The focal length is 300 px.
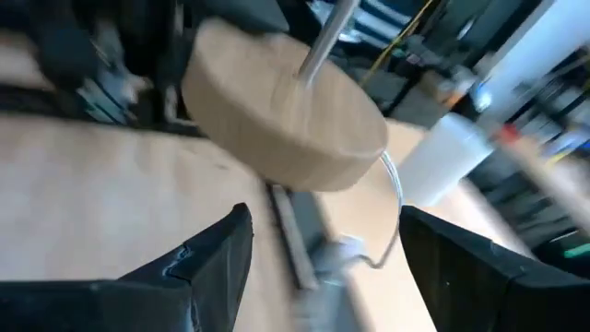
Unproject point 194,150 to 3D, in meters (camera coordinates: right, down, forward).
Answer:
(-0.228, -0.035, 0.638)

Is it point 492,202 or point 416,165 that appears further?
point 492,202

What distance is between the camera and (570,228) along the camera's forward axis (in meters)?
2.23

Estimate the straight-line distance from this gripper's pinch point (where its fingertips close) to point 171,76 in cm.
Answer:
17.2

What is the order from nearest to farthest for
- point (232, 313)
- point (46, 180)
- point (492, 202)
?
1. point (232, 313)
2. point (46, 180)
3. point (492, 202)

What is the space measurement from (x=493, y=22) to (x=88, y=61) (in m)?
4.16

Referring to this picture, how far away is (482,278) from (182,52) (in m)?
0.21

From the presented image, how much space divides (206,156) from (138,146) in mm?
130

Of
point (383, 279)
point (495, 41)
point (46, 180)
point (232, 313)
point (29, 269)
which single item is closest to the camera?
point (232, 313)

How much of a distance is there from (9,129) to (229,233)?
63.3 cm

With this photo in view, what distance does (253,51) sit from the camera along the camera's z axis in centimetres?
17.9

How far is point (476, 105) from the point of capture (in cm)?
128.9

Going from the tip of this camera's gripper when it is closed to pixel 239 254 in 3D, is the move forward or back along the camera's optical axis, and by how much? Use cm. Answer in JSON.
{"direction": "back", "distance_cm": 2.3}

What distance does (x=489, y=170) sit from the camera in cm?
255.2

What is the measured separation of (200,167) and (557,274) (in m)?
0.61

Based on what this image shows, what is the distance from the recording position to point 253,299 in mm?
466

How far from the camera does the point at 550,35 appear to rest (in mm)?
3216

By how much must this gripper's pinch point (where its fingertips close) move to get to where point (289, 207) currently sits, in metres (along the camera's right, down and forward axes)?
(-0.035, 0.068, 0.526)

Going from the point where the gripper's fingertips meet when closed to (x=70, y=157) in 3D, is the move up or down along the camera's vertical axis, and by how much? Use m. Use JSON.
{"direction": "up", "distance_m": 0.035}

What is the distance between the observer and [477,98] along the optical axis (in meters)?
1.28

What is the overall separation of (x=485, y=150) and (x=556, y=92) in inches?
91.33

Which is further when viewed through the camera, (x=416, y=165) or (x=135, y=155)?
(x=416, y=165)

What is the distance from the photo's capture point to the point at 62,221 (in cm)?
42.9

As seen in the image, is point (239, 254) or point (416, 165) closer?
point (239, 254)

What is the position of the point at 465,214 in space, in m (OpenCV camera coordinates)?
(0.521, 0.151, 0.945)

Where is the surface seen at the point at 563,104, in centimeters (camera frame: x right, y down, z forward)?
(200.9, -47.8, 226.7)

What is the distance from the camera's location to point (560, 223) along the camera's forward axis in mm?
2312
